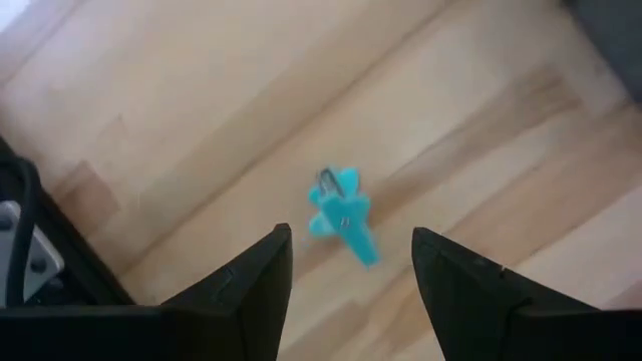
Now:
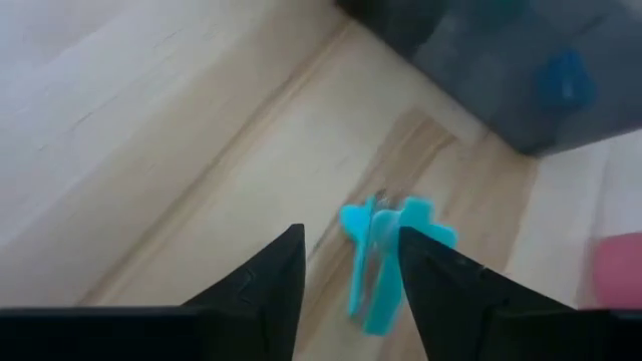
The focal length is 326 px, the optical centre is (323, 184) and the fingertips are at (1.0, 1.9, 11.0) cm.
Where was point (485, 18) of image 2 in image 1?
out of view
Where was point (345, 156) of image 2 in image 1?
[445, 108]
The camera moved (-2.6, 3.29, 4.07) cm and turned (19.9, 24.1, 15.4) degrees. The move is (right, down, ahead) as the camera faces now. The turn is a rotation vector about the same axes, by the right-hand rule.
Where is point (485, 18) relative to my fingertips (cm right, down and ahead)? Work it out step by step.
Same point in image 1: out of view, so can't triangulate
Estimated depth ≈ 14.5 cm
Right of the camera ≈ 7.3 cm
Down from the camera ≈ -7.5 cm
From the fingertips = (right, down, depth) - fingertips = (7.3, -7.5, 14.5) - (1.0, 1.9, 11.0) = (6.3, -9.4, 3.5) cm
Would the fingertips close on that exact spot? no
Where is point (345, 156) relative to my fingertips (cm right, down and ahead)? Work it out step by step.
Same point in image 1: (445, 108)
Lens distortion: small
Without the rotation = (445, 108) rotated by (-19.9, -24.1, -15.4) degrees = (294, 215)
Shift in y = 215 - 156 = 59 px
Pixels from centre = 215 - 184 = 31 px
Depth = (focal length × move down - pixels from centre × move ahead) / shift = (326 × 3.29 - 31 × 4.07) / 59 = (1072.54 - 126.17) / 59 = 946.37 / 59 = 16.0 cm
Right of the camera = (x - centre x) × depth / focal length = (345 - 323) × 16.0 / 326 = 1.1 cm
Down from the camera = (y - centre y) × depth / focal length = (156 - 184) × 16.0 / 326 = -1.4 cm
From the fingertips = (right, down, depth) - fingertips = (1.1, -1.4, 16.0) - (1.0, 1.9, 11.0) = (0.1, -3.3, 5.0) cm
Would the fingertips close on that exact spot? no
